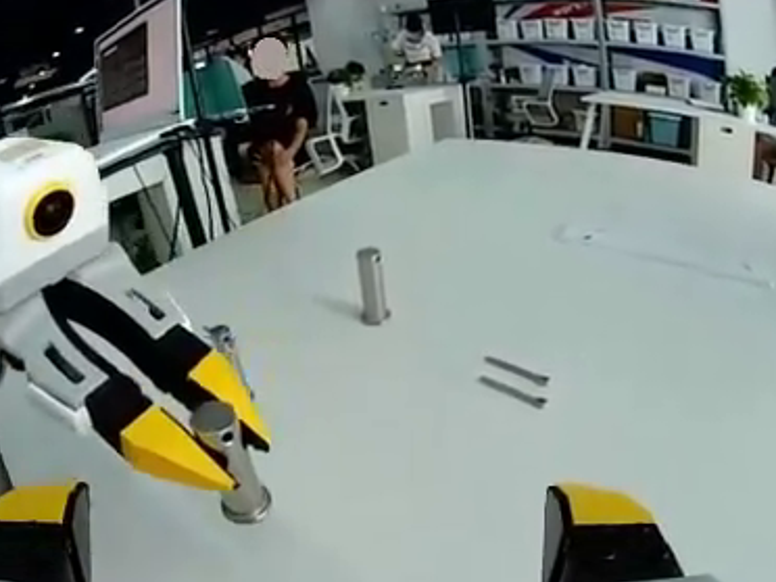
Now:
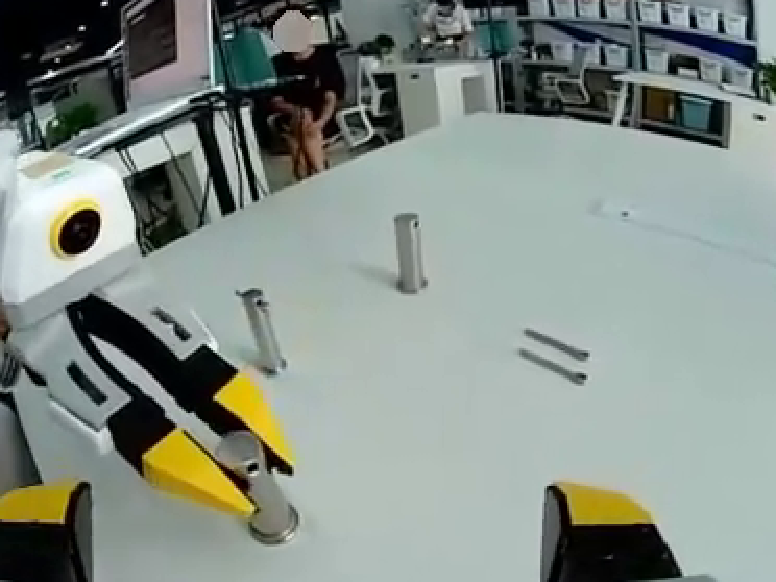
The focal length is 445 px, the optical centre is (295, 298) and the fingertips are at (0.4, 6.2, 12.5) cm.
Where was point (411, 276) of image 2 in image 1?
[375, 308]
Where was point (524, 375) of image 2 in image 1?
[487, 401]
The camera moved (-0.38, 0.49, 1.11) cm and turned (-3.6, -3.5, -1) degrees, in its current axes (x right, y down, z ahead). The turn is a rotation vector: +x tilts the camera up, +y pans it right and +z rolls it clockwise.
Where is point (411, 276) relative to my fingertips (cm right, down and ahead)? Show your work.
Match in image 1: (375, 308)
Lens distortion: small
With the camera's turn undone = (375, 308) rotated by (3.6, 3.5, 1) degrees = (404, 282)
Parallax in x = 404 - 411 = -7 px, too small to triangulate
Depth ≈ 35.7 cm
Right of the camera ≈ 9.6 cm
Down from the camera ≈ -1.8 cm
From the fingertips = (right, down, depth) - fingertips = (9.6, -1.8, 35.7) - (0.4, 6.2, 12.5) = (9.2, -8.0, 23.2) cm
Would closing now pinch that exact spot? no
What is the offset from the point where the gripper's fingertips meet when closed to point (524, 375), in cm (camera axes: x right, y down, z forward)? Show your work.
Match in image 1: (487, 401)
Lens distortion: too large to triangulate
Depth ≈ 25.4 cm
Right of the camera ≈ 14.5 cm
Down from the camera ≈ 4.9 cm
From the fingertips = (right, down, depth) - fingertips = (14.5, 4.9, 25.4) - (0.4, 6.2, 12.5) = (14.1, -1.3, 12.9) cm
Would closing now pinch that exact spot? no
